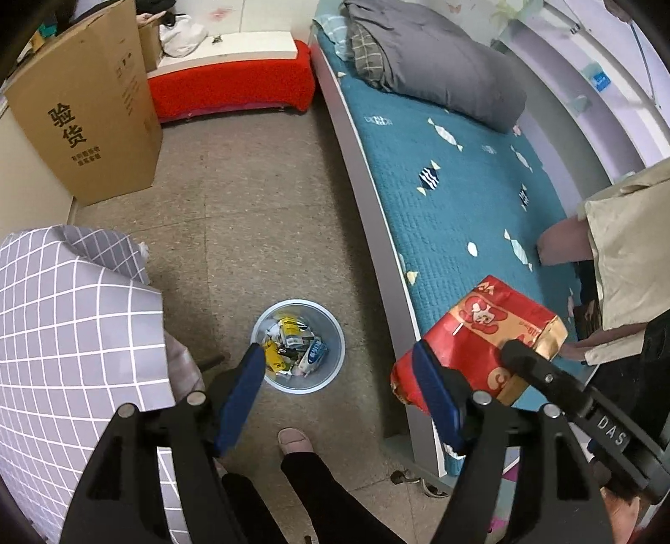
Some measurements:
Operator: What is the distance between the camera and point x=134, y=220 (centimeters)? A rough figure will do. Don't use digits.
Robot: Eighty-five centimetres
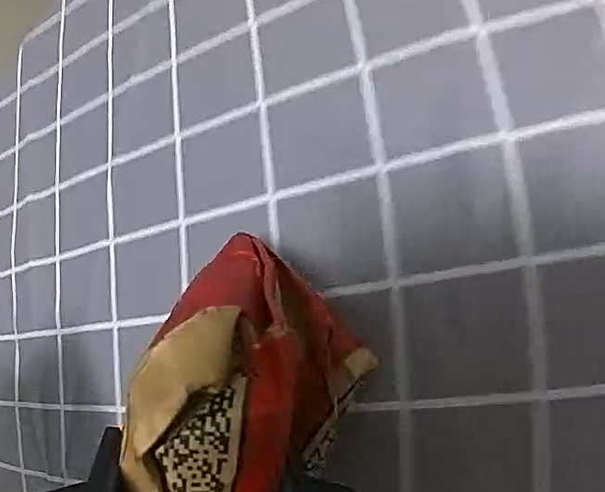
Operator: What is the distance between the camera and point x=84, y=3 (centimeters)? A rough figure will do. Don't use digits.
Robot: Twenty-six centimetres
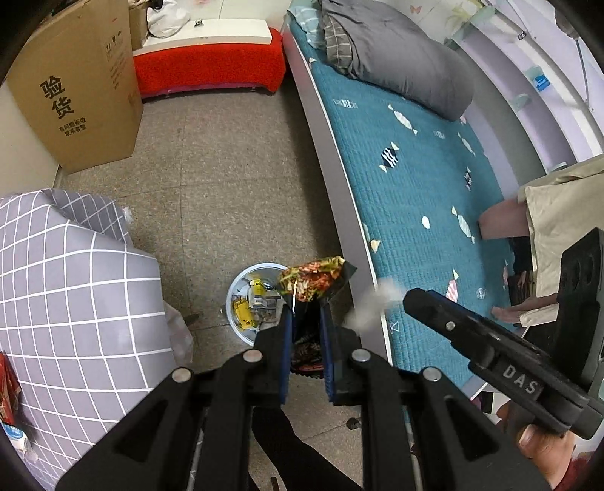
Operator: What is the distance between the camera and point x=466, y=278 (centimeters)? A rough figure will do. Don't use digits.
Robot: Seventy centimetres
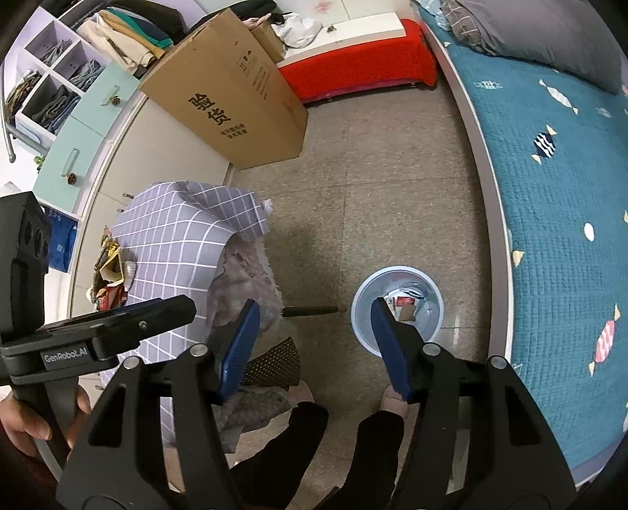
Operator: What is the distance between the camera and point x=126, y=196 (centimeters)? A rough figure will do. Don't use digits.
Robot: Seventy-eight centimetres
